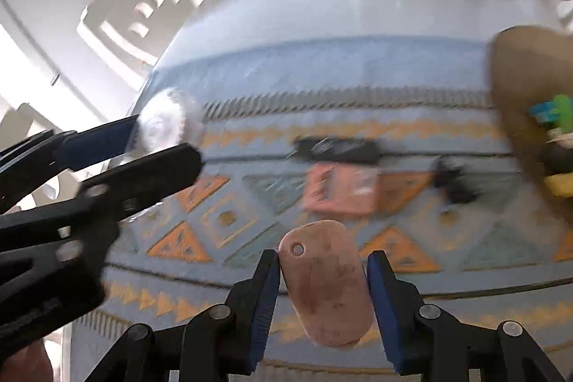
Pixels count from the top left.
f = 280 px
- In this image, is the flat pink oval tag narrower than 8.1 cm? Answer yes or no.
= yes
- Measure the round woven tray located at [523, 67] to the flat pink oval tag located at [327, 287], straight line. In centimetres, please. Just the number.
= 31.4
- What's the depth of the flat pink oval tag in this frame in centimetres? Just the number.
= 11.1
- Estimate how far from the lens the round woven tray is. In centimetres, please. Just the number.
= 23.8
